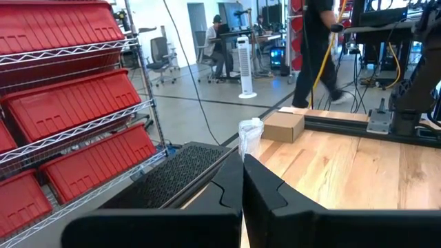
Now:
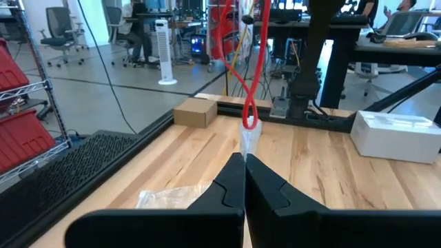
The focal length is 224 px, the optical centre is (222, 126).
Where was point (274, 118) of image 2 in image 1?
[373, 133]
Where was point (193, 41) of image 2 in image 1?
[272, 54]
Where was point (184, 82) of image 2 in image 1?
[264, 95]
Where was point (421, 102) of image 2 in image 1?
out of view
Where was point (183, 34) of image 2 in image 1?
[263, 47]
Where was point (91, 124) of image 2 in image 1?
[181, 135]
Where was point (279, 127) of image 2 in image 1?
[380, 145]
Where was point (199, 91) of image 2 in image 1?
[279, 103]
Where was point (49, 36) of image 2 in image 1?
[152, 62]
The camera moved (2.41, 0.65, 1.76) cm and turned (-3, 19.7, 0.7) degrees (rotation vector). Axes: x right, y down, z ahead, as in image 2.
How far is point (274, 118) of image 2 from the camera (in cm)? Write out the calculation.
Match in image 1: (373, 133)
Lens distortion: small
Without the rotation = (373, 133) rotated by (3, -19.7, -0.7) degrees = (279, 120)
Parallax in x = 279 - 274 = 5 px, too small to triangulate
Depth ~ 70.4 cm
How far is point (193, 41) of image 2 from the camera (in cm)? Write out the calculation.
Match in image 1: (272, 54)
Lens distortion: small
Without the rotation = (272, 54) rotated by (3, -19.7, -0.7) degrees = (193, 42)
Parallax in y = 42 - 41 = 1 px, too small to triangulate
Depth ~ 461.9 cm
